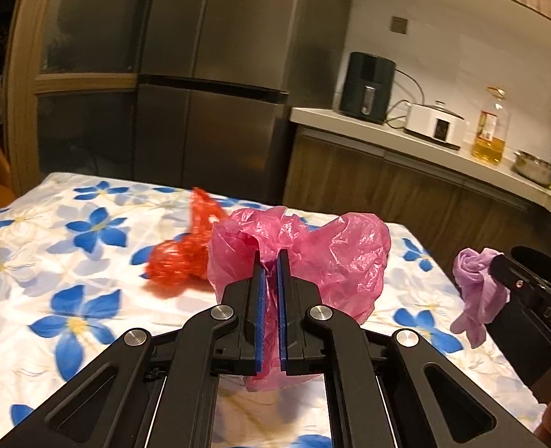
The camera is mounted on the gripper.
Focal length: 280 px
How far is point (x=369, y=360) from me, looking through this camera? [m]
~0.063 m
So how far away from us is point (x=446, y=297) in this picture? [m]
~0.355 m
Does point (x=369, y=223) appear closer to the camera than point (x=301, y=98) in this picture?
yep
